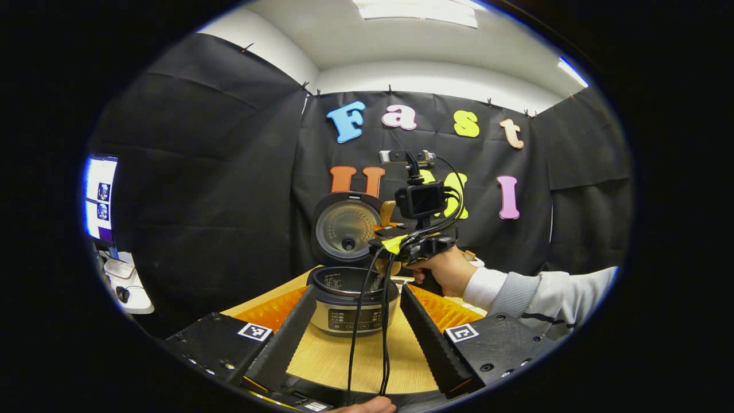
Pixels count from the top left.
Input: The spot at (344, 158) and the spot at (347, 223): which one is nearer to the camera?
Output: the spot at (347, 223)
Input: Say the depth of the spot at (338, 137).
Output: about 110.3 cm
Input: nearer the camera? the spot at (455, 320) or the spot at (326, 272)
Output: the spot at (455, 320)
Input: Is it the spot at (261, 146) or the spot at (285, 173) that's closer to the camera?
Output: the spot at (261, 146)
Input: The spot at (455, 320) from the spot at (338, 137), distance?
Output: about 120.5 cm
